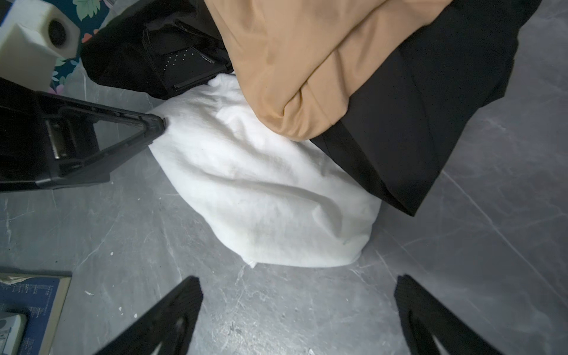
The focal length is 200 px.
more distant of the point at <140, 329> / the grey marbled bench at pixel <492, 245>: the grey marbled bench at pixel <492, 245>
more distant of the tan cloth at pixel <307, 61> / the point at <190, 48>: the point at <190, 48>
more distant of the point at <370, 130> / the white cloth at pixel <261, 190>: the white cloth at pixel <261, 190>
more distant of the point at <501, 126> / the point at <371, 117>: the point at <501, 126>
more distant of the point at <369, 140> / the point at <437, 251>: the point at <437, 251>
measured distance the white cloth at pixel <261, 190> to the grey marbled bench at pixel <492, 245>: 0.198 m
point-to-point distance the point at <437, 251>–the tan cloth at pixel <307, 61>: 0.182 m
